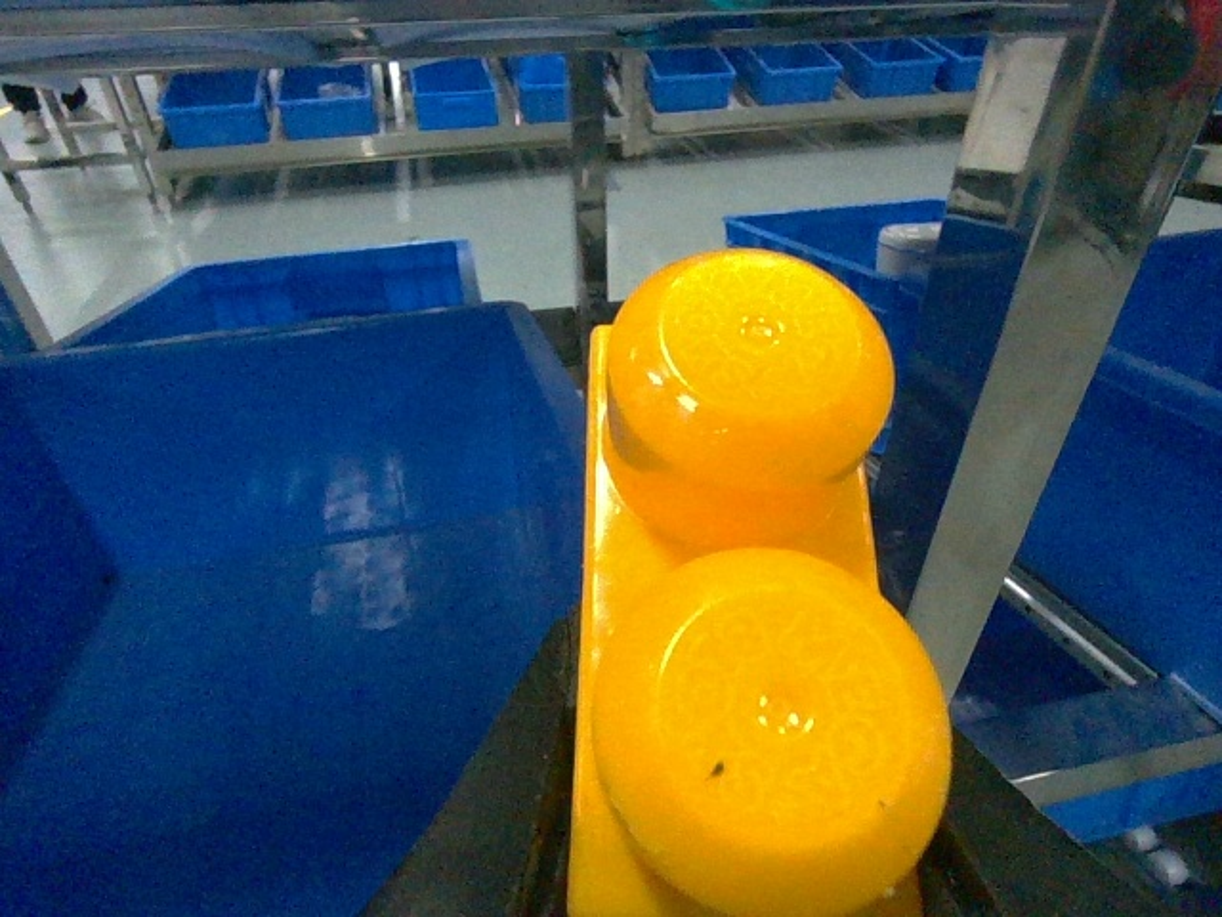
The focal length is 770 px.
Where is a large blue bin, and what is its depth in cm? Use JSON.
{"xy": [413, 276], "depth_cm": 93.0}
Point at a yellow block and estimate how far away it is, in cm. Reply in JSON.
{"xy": [766, 730], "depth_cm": 6.0}
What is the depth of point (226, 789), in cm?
40.2
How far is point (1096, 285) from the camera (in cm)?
19.2
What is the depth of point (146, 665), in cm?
47.9
